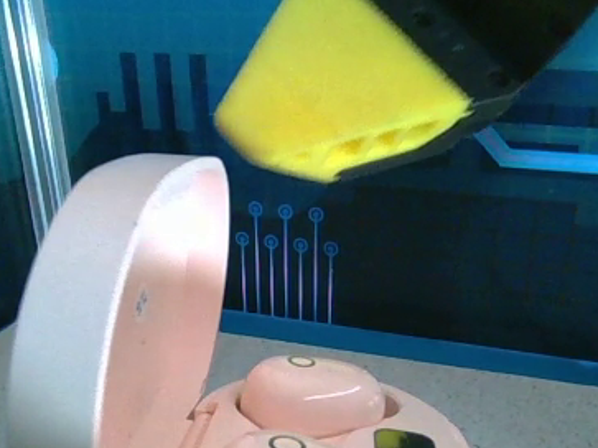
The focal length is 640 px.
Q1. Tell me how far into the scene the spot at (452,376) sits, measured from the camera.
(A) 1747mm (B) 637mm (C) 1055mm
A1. B

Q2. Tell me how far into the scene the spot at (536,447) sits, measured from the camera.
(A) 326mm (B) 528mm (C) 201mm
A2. B

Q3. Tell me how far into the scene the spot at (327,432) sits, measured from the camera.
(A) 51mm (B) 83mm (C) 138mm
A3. B

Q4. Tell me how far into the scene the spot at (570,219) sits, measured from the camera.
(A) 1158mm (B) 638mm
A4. B

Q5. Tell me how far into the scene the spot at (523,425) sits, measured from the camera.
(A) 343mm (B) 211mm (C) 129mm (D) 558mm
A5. D

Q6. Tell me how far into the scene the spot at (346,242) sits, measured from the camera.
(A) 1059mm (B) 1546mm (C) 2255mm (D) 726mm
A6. D

